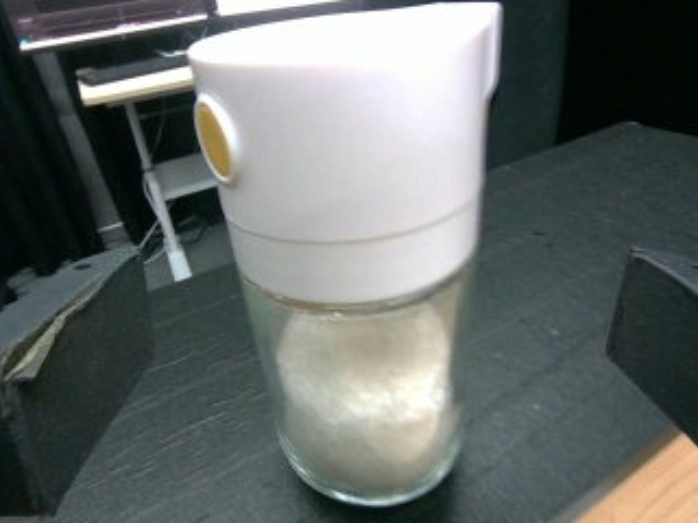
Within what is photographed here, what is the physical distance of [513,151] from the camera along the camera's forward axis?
5.071ft

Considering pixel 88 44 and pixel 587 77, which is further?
pixel 88 44

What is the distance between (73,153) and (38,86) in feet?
0.920

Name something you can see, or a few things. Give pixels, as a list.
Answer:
- tall white cap [352,140]
- glass shaker jar [365,360]
- small yellow button [214,138]

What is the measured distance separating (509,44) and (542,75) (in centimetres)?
13.7

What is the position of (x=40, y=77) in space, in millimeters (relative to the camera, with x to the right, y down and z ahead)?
(-1214, -725, 1827)

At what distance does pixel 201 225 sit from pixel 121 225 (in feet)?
1.177

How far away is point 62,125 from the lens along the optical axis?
1.923 m

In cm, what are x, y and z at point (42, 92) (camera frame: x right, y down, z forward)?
(-121.1, -66.8, 183.6)

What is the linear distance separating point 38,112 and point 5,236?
0.550 meters

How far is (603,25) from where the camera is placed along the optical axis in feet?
4.006

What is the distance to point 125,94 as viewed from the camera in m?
1.439

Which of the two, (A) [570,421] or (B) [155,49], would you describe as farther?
(B) [155,49]

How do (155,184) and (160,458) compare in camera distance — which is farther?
(155,184)

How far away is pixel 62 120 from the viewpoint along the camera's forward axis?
75.59 inches

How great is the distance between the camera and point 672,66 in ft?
3.626

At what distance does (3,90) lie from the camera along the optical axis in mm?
1783

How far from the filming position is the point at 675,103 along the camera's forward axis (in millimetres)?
1123
